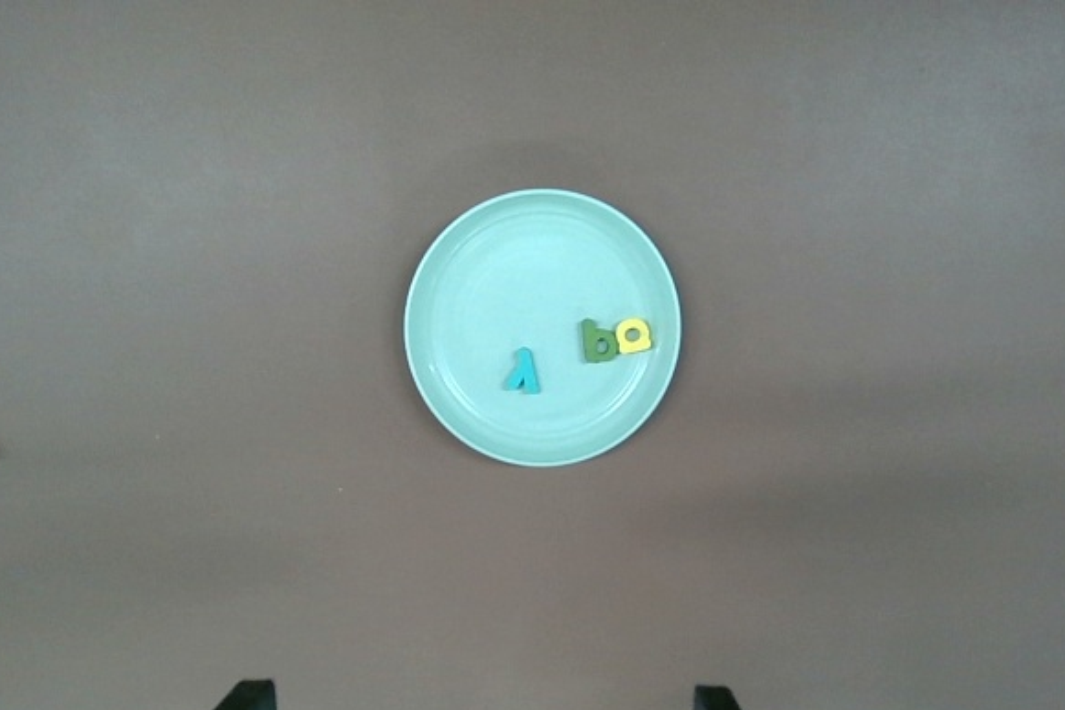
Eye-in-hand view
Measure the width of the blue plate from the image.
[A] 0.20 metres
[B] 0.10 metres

[A]

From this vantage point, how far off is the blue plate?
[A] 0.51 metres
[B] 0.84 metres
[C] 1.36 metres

[A]

